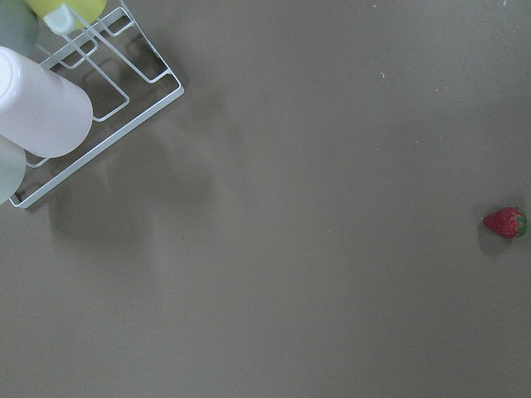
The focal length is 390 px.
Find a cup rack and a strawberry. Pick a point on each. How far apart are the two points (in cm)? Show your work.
Cup rack: at (45, 173), depth ≈ 43.8 cm
Strawberry: at (508, 221), depth ≈ 36.8 cm
Difference in the image plane ≈ 48.5 cm
Depth difference = 43.8 - 36.8 = 7.0 cm
Straight-line distance = √(difference in the image plane² + depth difference²) = √(48.5² + 7.0²) = 49.0 cm
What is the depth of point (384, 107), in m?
0.425
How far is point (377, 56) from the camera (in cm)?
43.6
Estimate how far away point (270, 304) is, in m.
0.396
